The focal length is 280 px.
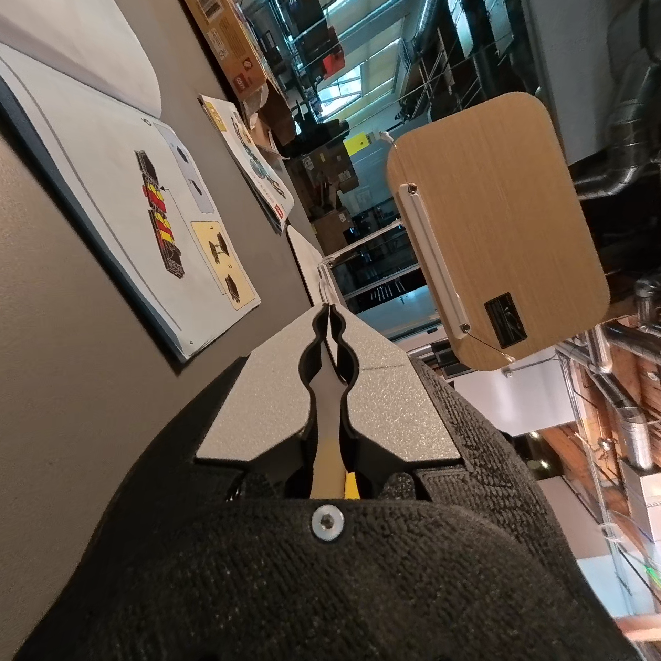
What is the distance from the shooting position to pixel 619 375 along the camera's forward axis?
3.87 metres

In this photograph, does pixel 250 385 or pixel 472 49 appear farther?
pixel 472 49

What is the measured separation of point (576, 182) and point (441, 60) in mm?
3478

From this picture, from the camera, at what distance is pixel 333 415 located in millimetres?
282

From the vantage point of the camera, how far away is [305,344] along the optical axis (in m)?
0.10

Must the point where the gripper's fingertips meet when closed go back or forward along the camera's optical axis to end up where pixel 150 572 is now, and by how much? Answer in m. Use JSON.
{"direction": "back", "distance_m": 0.109}

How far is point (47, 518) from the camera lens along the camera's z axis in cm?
7.1

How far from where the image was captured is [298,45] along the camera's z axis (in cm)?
383.6

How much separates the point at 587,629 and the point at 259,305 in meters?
0.21

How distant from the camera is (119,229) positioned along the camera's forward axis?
11.8cm

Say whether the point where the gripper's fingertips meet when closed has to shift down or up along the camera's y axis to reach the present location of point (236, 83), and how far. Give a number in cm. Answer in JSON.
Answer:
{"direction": "up", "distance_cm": 28.6}

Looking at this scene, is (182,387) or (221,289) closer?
(182,387)

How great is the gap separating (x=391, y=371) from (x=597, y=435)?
6.10 meters

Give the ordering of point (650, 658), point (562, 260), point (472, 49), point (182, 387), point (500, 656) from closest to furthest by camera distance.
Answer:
point (500, 656)
point (182, 387)
point (562, 260)
point (472, 49)
point (650, 658)

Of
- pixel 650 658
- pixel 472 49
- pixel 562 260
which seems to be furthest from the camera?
pixel 650 658

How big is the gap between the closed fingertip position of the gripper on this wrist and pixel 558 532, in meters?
0.12

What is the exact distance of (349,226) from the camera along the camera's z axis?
3886 millimetres

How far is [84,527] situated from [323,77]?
19.033ft

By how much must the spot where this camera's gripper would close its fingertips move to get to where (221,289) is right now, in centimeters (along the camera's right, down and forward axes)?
(-6.8, -1.2, 2.2)

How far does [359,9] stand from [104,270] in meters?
6.60

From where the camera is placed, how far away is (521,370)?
4722 mm

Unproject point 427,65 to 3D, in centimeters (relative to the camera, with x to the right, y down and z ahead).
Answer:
(165.0, -453.2, 473.8)

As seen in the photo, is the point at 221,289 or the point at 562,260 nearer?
the point at 221,289

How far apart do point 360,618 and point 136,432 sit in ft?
0.31

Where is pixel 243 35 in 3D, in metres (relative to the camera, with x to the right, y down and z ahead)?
(-0.100, -0.337, 0.318)

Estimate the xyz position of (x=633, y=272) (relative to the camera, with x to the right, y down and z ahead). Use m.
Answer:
(2.917, -0.555, 2.668)

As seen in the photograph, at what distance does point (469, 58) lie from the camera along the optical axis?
344.9 centimetres
